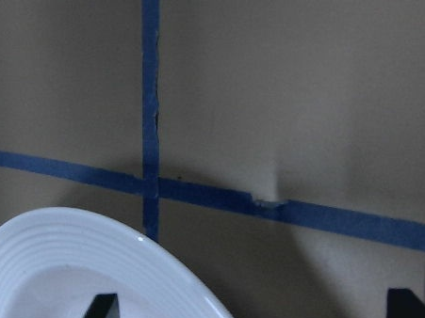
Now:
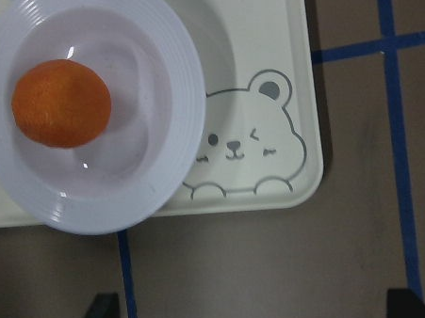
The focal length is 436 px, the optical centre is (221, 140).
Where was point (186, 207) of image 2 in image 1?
out of view
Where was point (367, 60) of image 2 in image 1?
out of view
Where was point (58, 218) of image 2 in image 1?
out of view
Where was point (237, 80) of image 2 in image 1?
out of view
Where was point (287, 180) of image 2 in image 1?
out of view
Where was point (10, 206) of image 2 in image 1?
out of view
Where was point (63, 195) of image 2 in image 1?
out of view
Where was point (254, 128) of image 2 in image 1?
out of view
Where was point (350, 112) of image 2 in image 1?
out of view
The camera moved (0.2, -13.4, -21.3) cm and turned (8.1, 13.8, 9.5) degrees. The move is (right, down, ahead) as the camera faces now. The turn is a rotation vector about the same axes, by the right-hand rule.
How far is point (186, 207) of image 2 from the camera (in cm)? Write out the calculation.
Match in image 1: out of view, so can't triangulate
Depth by eye ≈ 37.7 cm
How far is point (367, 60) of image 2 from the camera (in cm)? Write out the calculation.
Match in image 1: out of view, so can't triangulate
Depth by eye ≈ 32.7 cm
